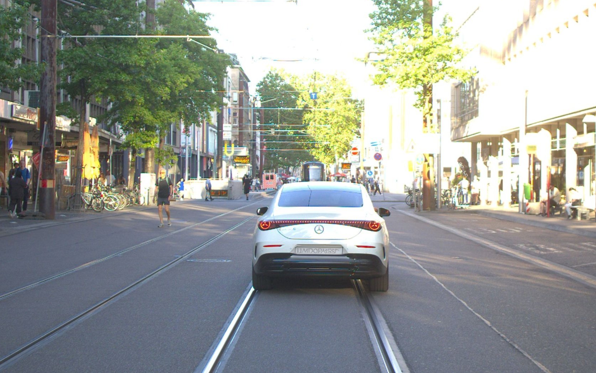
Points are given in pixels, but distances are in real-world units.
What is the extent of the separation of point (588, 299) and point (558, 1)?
3606cm

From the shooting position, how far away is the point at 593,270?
22.0m

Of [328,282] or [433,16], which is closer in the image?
[328,282]

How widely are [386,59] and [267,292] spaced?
160 ft

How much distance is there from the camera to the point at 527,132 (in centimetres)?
6049

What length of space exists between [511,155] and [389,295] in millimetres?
50676

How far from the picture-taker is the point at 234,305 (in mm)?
14591

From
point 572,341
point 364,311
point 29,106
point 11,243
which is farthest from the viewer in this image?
point 29,106

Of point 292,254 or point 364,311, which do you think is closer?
point 364,311

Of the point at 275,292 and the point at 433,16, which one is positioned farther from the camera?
the point at 433,16

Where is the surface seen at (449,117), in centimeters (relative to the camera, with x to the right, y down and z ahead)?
(826, -374, 6637)

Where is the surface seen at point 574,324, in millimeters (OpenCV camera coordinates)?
(3060, 1509, 13466)

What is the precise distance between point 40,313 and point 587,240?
20.7m

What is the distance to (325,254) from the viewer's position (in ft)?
49.5

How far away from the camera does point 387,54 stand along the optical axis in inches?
2391

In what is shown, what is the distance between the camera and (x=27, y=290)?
16.3 metres

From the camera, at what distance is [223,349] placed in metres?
10.7

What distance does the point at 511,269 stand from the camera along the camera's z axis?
21.7m

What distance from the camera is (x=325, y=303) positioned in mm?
14708

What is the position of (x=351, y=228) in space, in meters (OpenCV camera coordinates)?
(0.67, 0.52, 15.10)

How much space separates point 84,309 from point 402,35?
1907 inches

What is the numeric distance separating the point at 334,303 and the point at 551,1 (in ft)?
132

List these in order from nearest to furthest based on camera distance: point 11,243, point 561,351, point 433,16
point 561,351, point 11,243, point 433,16
